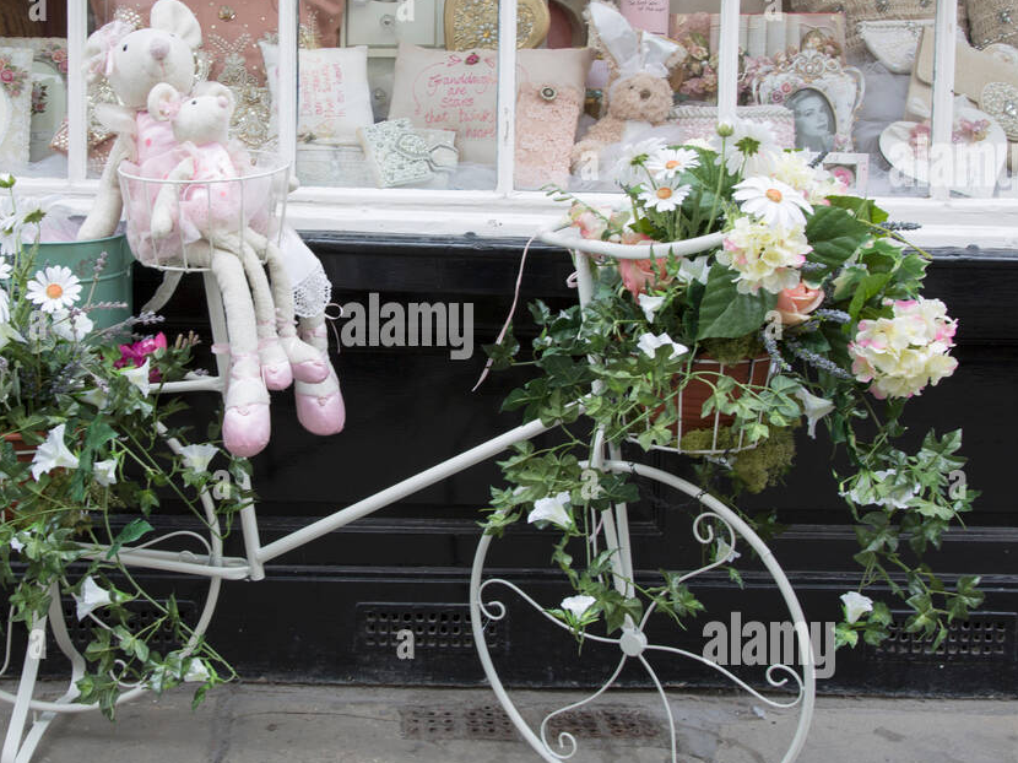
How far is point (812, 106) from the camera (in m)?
3.510
